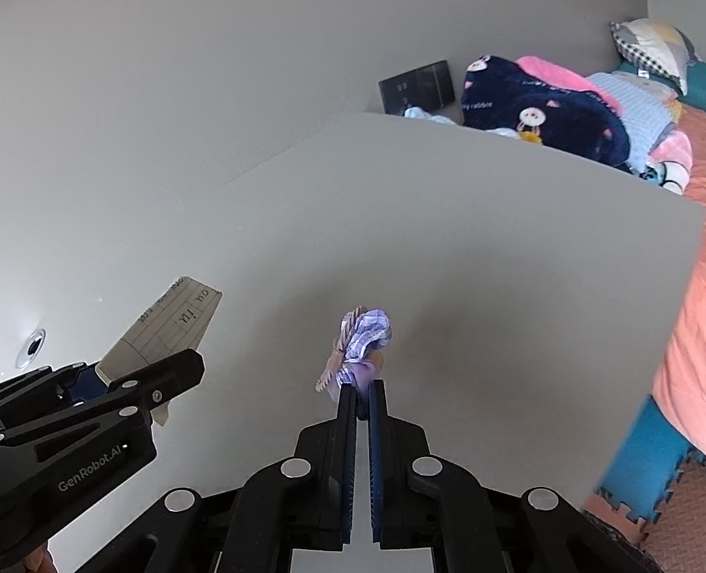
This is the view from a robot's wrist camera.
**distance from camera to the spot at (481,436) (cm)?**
16.2 cm

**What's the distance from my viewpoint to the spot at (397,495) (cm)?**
7.3 cm

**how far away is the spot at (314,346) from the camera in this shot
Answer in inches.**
9.1 in

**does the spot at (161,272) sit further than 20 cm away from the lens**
yes

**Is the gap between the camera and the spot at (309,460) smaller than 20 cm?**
yes

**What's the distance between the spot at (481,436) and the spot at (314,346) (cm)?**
11.6 cm

